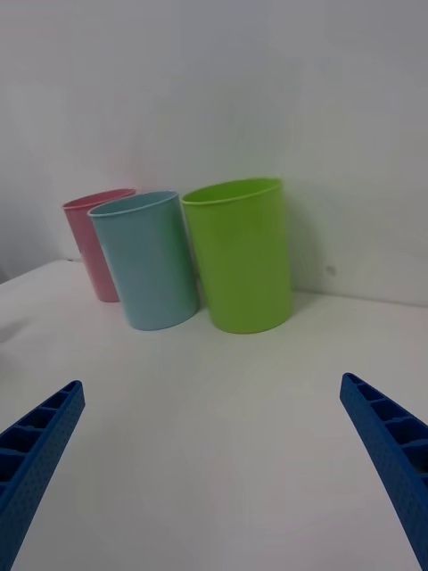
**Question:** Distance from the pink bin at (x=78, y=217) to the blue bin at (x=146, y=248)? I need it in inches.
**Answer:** 8.6 inches

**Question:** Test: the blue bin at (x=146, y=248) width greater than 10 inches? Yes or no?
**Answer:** No

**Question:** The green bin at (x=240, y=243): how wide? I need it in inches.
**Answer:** 5.3 inches

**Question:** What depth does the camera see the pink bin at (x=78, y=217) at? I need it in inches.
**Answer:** 27.0 inches

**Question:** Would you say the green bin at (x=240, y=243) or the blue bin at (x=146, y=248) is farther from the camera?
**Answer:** The blue bin

